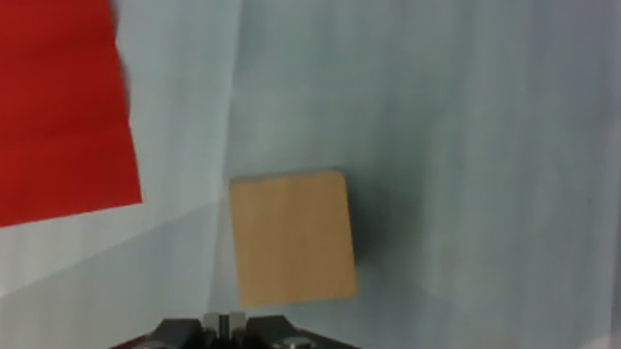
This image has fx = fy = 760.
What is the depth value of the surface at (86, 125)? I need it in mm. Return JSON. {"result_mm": 413}
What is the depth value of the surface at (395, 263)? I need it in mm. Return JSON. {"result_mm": 440}
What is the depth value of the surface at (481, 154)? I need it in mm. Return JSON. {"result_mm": 444}
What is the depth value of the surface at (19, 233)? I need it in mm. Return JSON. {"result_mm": 412}
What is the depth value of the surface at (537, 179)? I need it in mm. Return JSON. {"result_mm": 448}
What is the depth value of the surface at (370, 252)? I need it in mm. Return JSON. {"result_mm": 438}
